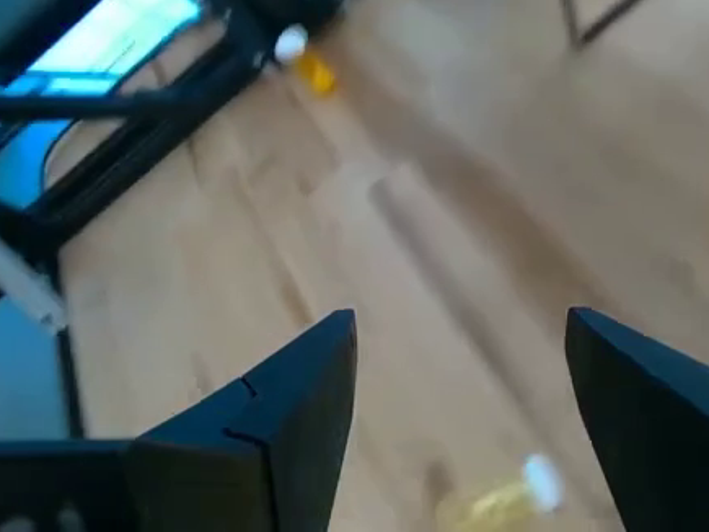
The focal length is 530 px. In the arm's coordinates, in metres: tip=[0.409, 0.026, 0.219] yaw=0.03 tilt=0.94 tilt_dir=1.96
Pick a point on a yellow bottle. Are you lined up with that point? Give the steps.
Yellow bottle: pixel (295, 53)
Where the gripper would land if lowered straight down: (616, 451)
Error right in the picture ≈ -0.206 m
Error up in the picture ≈ 0.329 m
Picture right, in the arm's axes = (cos(yaw), sin(yaw)) = (cos(0.03), sin(0.03)) = (1.000, 0.030)
Picture up, in the arm's axes = (-sin(yaw), cos(yaw)) = (-0.030, 1.000)
Move = error right × picture right + error up × picture up = -0.206 × (1.000, 0.030) + 0.329 × (-0.030, 1.000) = (-0.216, 0.323) m
Target = tip + move = (0.409, 0.026) + (-0.216, 0.323) = (0.193, 0.349) m
Length of the move = √((-0.216)² + 0.323²) = 0.389 m
Lined up (within 0.02 m)? 0.389 ≥ 0.02, so no
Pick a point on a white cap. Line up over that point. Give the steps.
White cap: pixel (541, 475)
Where the gripper would land if lowered straight down: (616, 451)
Error right in the picture ≈ -0.041 m
Error up in the picture ≈ -0.011 m
Picture right, in the arm's axes = (cos(yaw), sin(yaw)) = (cos(0.03), sin(0.03)) = (1.000, 0.030)
Picture up, in the arm's axes = (-sin(yaw), cos(yaw)) = (-0.030, 1.000)
Move = error right × picture right + error up × picture up = -0.041 × (1.000, 0.030) + (-0.011) × (-0.030, 1.000) = (-0.041, -0.012) m
Target = tip + move = (0.409, 0.026) + (-0.041, -0.012) = (0.368, 0.014) m
Length of the move = √((-0.041)² + (-0.012)²) = 0.043 m
Lined up before the move (within 0.02 m)? 0.043 ≥ 0.02, so no
